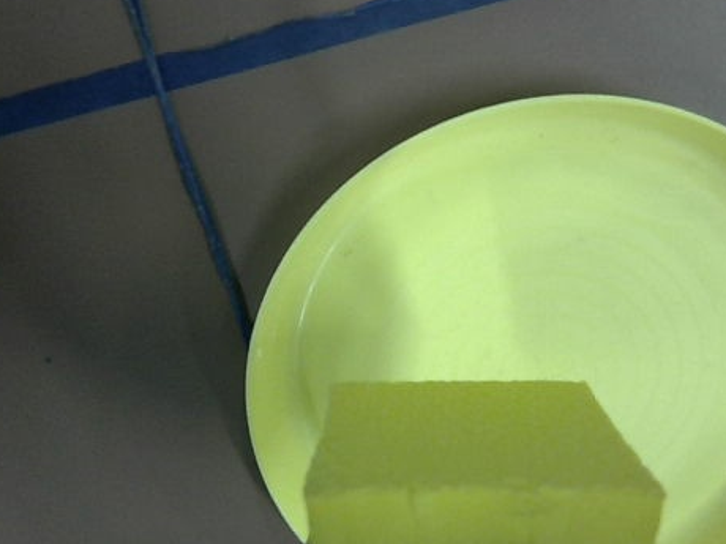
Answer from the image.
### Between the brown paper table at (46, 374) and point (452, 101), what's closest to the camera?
Point (452, 101)

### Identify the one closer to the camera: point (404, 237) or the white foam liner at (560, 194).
The camera can't see the white foam liner from here.

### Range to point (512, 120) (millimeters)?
210 mm

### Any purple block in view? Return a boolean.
False

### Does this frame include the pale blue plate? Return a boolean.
False

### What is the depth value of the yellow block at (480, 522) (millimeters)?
110 mm

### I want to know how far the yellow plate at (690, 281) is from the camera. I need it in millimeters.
228 mm

